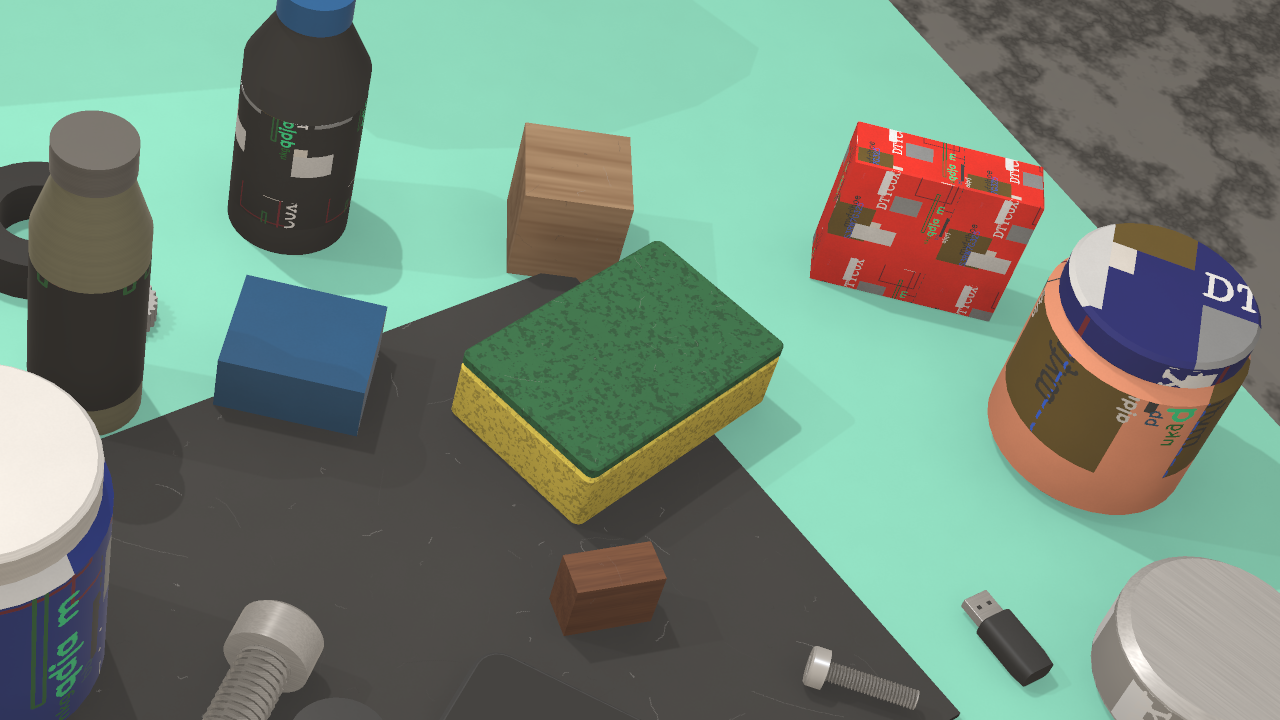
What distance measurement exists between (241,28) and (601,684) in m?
0.38

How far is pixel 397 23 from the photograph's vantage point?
3.280ft

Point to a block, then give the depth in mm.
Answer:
(607, 588), 762 mm

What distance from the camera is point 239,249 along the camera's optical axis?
877mm

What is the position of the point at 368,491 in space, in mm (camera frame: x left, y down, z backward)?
(104, 50, -803)

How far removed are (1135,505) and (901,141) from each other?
18.3cm

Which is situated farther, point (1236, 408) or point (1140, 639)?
point (1236, 408)

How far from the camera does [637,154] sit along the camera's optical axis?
974 mm

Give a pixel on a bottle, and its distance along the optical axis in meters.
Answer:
(91, 268), 0.729 meters

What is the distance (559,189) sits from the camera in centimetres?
87.7

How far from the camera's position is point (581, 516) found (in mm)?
808

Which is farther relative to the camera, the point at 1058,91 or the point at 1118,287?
the point at 1058,91

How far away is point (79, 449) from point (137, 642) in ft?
0.36

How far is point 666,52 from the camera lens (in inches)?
40.54

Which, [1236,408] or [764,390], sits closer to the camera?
[764,390]

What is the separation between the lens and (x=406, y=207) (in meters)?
0.92

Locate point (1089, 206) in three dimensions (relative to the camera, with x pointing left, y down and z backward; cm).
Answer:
(-51.4, -17.6, -240.4)

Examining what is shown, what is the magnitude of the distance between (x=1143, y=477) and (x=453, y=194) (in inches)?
12.61

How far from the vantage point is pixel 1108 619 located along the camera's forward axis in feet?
2.67
